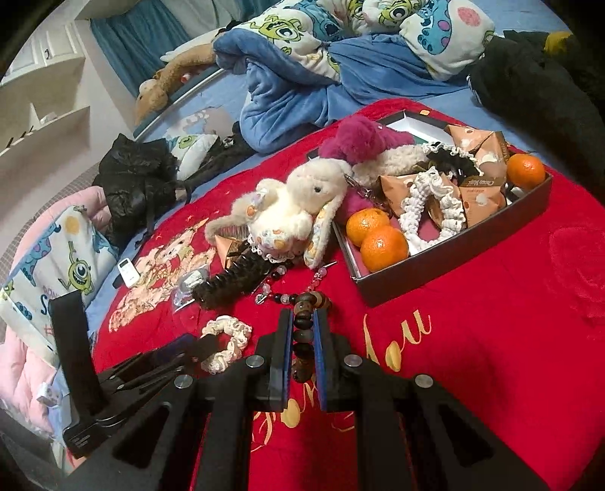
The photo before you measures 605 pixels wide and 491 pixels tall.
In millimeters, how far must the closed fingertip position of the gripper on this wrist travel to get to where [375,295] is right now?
60

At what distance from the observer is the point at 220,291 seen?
0.22m

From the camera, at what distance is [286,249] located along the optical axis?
20.7 cm

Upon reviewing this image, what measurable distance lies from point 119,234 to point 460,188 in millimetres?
1165

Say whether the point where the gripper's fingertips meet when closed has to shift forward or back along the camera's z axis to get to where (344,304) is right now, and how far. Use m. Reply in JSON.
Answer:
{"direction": "forward", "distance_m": 0.054}

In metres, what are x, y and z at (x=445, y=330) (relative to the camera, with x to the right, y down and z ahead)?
(0.093, 0.048, 0.125)

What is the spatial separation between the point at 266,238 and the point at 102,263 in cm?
93.4

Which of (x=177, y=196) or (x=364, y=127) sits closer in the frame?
(x=364, y=127)

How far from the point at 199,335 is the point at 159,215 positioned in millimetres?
864

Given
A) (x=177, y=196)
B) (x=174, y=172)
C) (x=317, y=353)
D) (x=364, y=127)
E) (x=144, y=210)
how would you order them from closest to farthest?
(x=317, y=353), (x=364, y=127), (x=144, y=210), (x=177, y=196), (x=174, y=172)

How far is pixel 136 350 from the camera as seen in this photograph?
10.79 inches

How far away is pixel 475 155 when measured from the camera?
0.565 feet

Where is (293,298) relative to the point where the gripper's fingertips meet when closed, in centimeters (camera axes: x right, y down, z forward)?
(-0.8, 0.1, 7.7)

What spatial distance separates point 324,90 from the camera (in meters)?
0.64

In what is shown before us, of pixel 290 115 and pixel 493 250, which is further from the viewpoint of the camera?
pixel 290 115

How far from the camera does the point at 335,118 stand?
0.62m

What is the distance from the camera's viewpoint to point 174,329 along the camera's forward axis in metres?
0.27

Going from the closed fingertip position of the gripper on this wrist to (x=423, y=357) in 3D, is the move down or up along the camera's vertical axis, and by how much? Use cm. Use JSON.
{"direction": "down", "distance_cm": 2.6}

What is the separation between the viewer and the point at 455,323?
0.12 metres

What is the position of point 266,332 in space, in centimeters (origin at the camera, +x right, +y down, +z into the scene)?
(-3.2, 6.9, 20.0)

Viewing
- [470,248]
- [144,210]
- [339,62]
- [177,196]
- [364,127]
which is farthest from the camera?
[177,196]

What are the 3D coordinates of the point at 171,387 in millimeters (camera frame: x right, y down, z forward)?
(-44, 45, 60)

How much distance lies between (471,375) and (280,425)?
0.13 m

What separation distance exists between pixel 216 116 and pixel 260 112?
0.57 metres

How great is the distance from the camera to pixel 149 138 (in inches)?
42.53

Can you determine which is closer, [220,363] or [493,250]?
[493,250]

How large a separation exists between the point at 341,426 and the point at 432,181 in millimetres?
181
